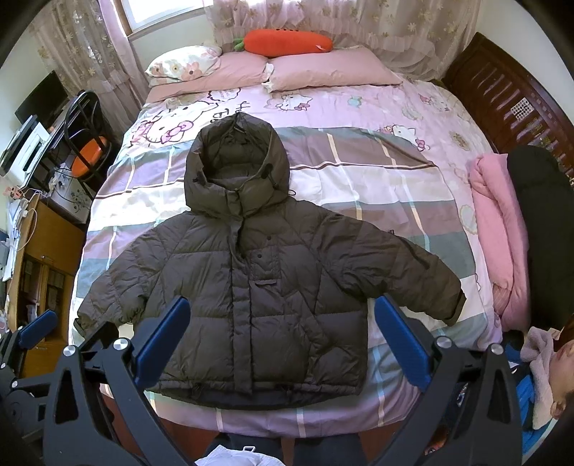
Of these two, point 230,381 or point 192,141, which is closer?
point 230,381

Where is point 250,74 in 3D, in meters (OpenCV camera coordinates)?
(-0.150, -0.796, 0.867)

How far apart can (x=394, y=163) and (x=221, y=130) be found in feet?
1.918

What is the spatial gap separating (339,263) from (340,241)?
0.158 feet

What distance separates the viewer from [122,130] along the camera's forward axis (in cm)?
117.5

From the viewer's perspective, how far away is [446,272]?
0.424m

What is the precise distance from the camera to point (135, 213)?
64.8 centimetres

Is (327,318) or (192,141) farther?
(192,141)

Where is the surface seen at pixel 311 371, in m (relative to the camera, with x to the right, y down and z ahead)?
(0.066, 0.294, 0.416)

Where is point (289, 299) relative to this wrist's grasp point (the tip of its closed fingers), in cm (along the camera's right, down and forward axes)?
(1.8, 9.9, 33.4)

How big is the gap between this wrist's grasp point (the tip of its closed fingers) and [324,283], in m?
0.361

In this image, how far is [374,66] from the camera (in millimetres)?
828

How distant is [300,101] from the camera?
32.75 inches

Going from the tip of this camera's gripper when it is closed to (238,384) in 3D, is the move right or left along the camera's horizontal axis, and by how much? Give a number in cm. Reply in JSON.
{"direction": "left", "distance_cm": 9.2}

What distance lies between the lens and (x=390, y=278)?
1.411 ft

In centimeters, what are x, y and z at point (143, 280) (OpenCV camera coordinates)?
(-34.2, 11.0, 47.1)

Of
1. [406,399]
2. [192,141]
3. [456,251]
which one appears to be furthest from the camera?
[192,141]

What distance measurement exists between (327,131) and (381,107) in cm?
33.5

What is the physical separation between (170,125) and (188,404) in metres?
1.047

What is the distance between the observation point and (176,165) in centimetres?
71.6

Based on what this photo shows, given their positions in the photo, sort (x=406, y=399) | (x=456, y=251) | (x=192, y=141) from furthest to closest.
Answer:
(x=192, y=141) → (x=456, y=251) → (x=406, y=399)

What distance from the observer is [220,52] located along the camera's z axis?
892 millimetres

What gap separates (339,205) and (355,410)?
22.43 inches

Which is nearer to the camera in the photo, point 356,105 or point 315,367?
point 315,367

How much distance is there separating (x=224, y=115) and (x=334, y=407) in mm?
1076

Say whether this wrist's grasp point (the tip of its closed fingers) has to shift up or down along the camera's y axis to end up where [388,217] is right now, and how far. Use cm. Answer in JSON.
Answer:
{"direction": "up", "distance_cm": 9.3}

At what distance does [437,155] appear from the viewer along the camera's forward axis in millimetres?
678
